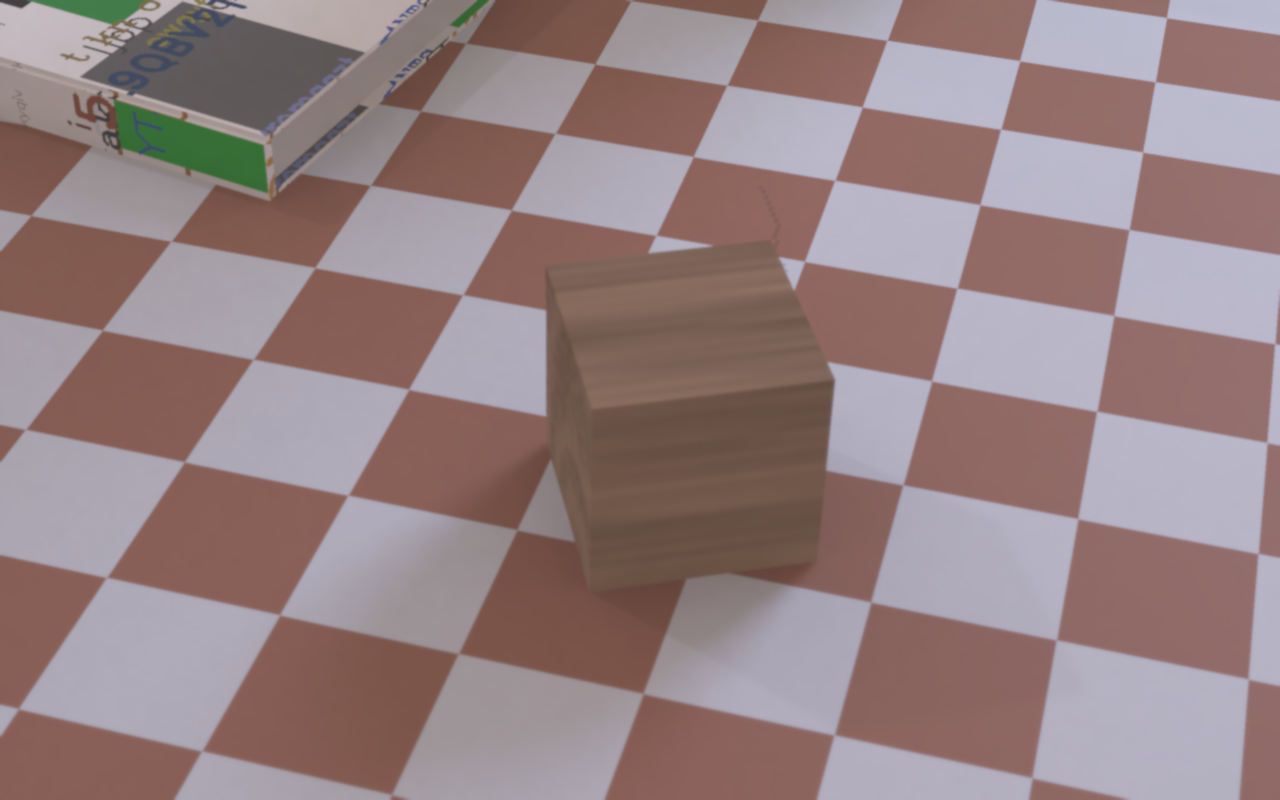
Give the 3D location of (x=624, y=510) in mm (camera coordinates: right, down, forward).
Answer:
(-2, 14, 283)

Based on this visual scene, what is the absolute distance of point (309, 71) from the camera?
36.9cm

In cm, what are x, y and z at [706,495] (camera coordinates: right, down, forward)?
(0.9, 1.2, 28.4)

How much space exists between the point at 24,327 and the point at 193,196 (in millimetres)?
41

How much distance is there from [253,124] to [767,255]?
10.2 cm

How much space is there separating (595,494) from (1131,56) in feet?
0.568

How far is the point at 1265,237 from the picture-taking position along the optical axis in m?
0.359

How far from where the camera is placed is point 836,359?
331mm

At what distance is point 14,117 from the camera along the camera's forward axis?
1.235 feet

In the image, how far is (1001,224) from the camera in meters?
0.360

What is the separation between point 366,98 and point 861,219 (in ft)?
0.295

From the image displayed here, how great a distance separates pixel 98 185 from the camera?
363mm

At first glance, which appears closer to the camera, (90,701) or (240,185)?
(90,701)

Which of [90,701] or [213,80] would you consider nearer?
[90,701]

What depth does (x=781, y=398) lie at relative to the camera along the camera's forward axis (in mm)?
277

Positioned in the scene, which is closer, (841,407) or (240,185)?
(841,407)

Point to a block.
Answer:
(685, 413)

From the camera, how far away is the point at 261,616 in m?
0.286
